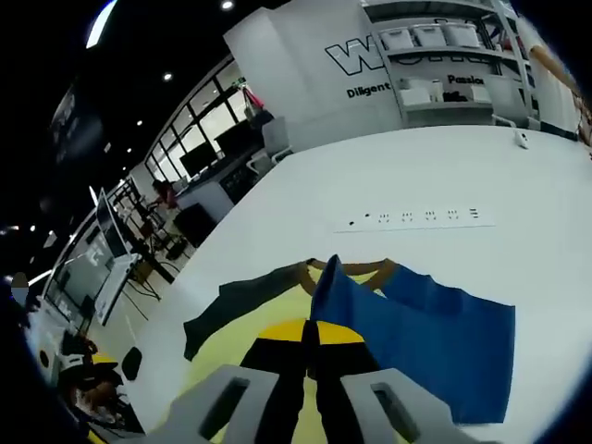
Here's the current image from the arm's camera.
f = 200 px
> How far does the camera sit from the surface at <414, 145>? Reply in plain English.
The distance between the lens and the surface at <414, 145> is 0.516 meters.
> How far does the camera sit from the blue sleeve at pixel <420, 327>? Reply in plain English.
The distance between the lens and the blue sleeve at pixel <420, 327> is 0.161 meters.
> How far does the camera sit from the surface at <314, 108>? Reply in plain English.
The distance between the lens and the surface at <314, 108> is 2.030 meters.
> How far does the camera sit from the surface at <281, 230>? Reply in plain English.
The distance between the lens and the surface at <281, 230> is 0.432 meters.
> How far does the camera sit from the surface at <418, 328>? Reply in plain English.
The distance between the lens and the surface at <418, 328> is 0.161 meters.
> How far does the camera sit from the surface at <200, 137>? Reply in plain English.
The distance between the lens and the surface at <200, 137> is 3.479 meters.
